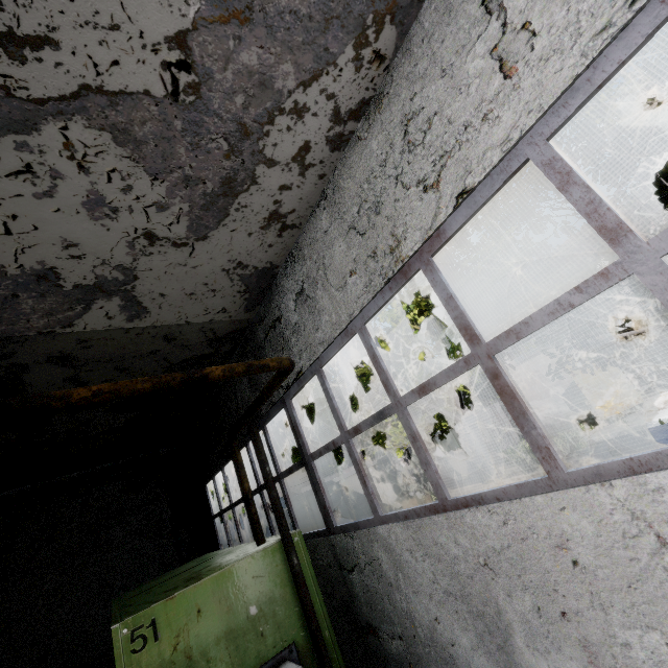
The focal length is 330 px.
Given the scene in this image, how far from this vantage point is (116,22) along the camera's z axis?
2.51 metres

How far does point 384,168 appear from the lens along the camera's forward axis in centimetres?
380

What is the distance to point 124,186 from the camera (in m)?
3.60

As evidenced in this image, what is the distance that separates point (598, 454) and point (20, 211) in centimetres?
1952

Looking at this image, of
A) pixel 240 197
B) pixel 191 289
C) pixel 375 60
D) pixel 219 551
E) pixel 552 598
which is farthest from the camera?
pixel 219 551

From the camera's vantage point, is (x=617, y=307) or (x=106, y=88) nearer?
(x=106, y=88)

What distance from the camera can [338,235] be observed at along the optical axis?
4.56 metres

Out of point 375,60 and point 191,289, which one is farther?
point 191,289

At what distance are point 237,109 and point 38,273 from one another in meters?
3.17

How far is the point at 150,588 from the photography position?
217 inches

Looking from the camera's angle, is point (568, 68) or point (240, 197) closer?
point (568, 68)

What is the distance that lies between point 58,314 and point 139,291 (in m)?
1.12

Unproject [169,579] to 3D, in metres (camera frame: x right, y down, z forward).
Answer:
(-2.70, 4.04, 5.48)

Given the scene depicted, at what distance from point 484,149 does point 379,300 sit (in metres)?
1.86

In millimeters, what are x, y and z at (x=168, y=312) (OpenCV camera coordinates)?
(-2864, -370, 5781)

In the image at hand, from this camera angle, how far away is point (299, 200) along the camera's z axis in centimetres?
474

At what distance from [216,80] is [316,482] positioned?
5633mm

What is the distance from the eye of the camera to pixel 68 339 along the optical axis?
5.38 m

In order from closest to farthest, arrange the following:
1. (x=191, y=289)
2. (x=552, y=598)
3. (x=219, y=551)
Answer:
(x=552, y=598) → (x=191, y=289) → (x=219, y=551)

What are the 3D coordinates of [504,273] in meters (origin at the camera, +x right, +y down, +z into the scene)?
(4.85, -1.71, 9.50)

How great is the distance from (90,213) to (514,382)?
4734 mm

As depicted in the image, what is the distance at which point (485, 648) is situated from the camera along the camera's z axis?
3.36 meters

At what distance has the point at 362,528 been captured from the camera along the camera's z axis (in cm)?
484
